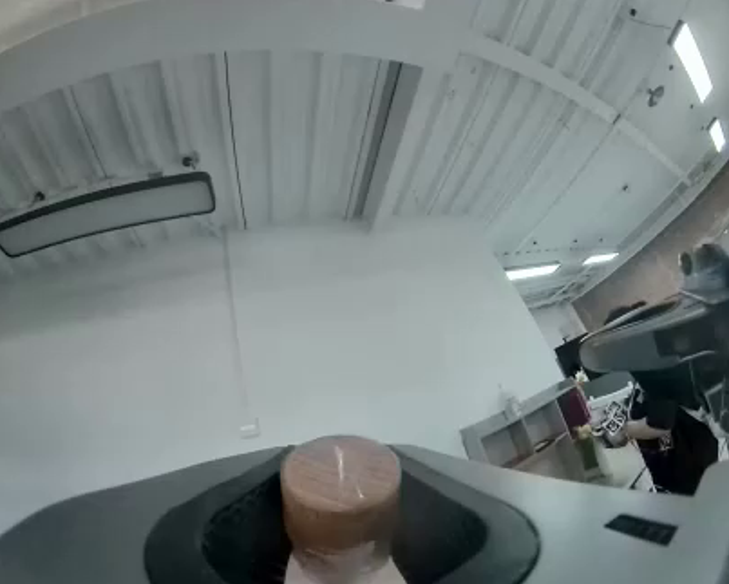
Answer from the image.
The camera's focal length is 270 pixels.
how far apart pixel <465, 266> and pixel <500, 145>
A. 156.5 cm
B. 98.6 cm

B. 98.6 cm

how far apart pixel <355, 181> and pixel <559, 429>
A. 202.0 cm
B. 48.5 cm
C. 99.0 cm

A. 202.0 cm

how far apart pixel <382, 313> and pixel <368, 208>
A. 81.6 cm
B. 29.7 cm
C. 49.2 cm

A. 81.6 cm

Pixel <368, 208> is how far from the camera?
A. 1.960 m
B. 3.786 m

A. 1.960 m

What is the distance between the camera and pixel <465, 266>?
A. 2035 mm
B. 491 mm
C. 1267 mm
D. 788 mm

A. 2035 mm

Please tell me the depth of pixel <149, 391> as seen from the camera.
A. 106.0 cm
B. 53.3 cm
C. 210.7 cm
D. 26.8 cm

A. 106.0 cm

